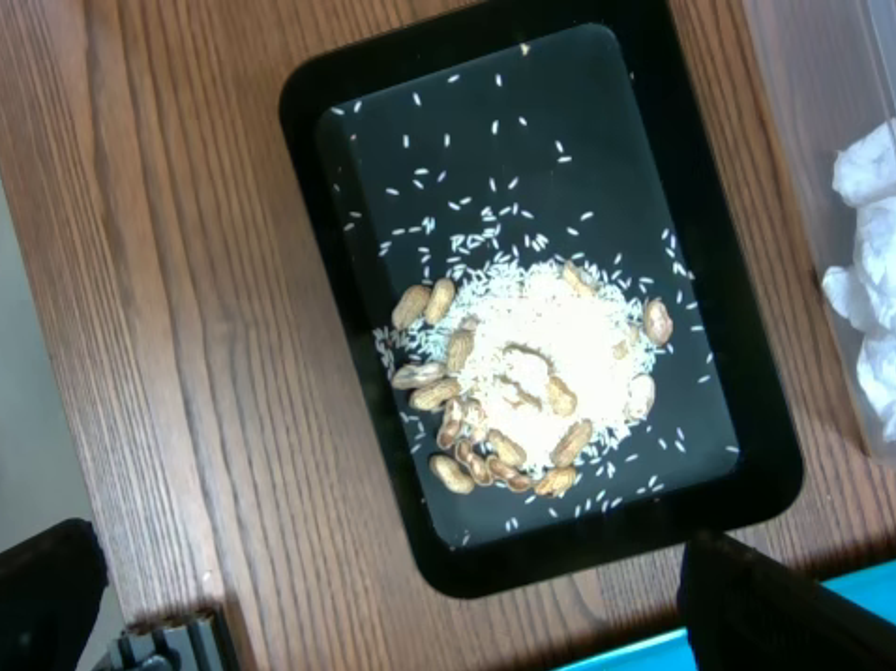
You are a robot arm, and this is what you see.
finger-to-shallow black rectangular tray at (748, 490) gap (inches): 11.3
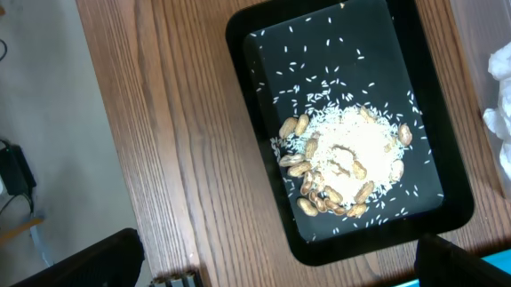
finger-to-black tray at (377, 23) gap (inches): 11.7
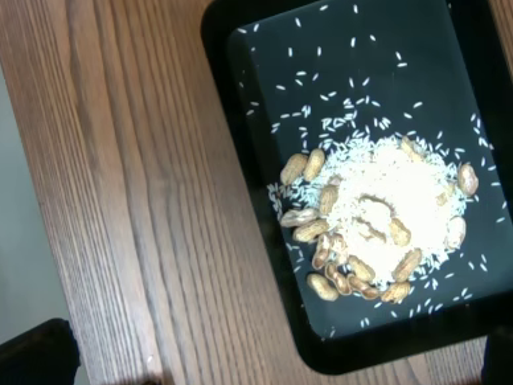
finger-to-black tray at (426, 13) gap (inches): 11.7
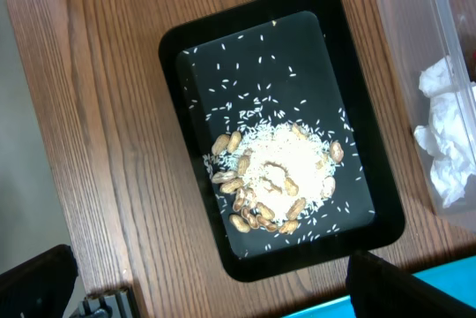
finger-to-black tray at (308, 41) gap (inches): 11.7
